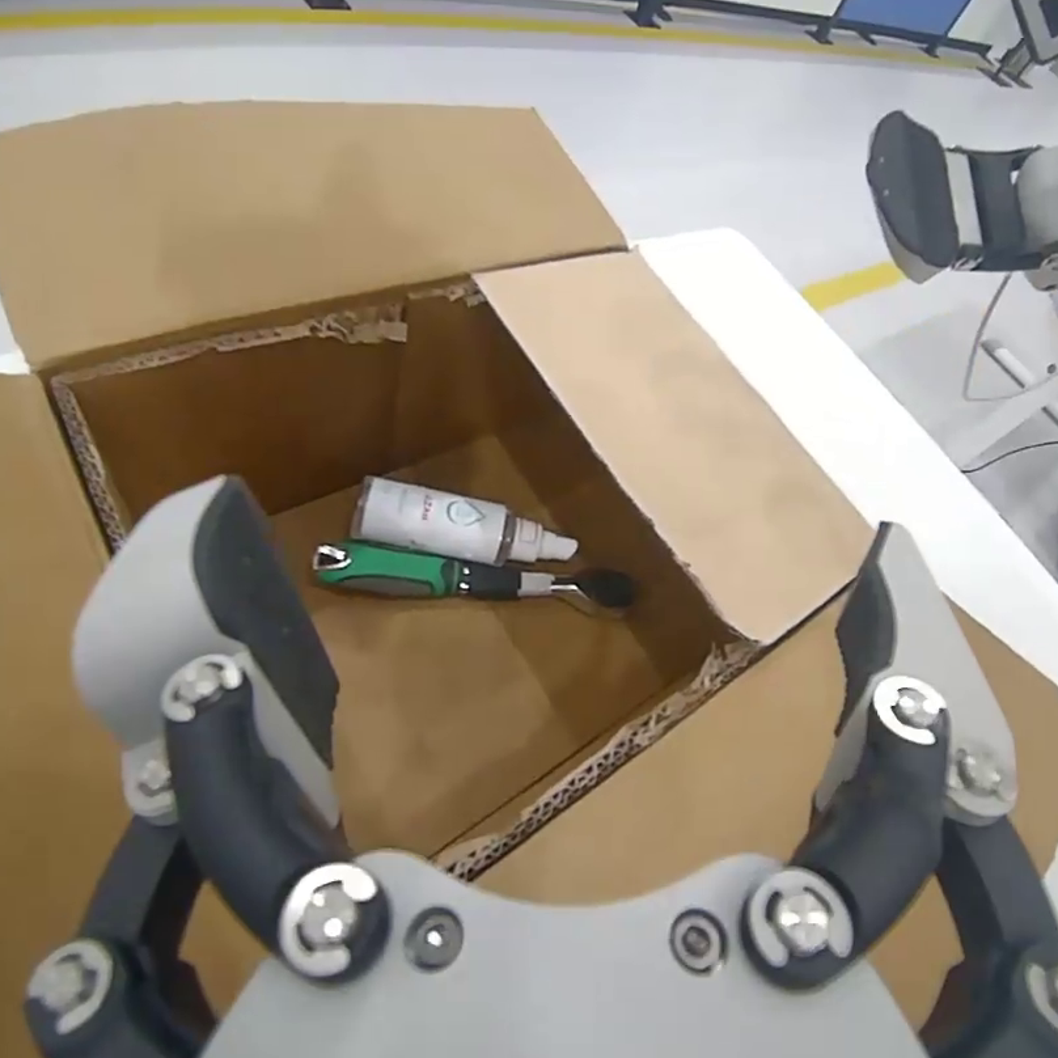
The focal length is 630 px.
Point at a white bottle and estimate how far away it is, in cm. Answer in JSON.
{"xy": [402, 515], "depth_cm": 37.3}
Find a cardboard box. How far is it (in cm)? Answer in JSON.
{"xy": [304, 299], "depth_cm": 27.6}
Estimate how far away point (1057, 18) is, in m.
0.236
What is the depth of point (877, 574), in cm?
11.2
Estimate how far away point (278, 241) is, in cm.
28.0
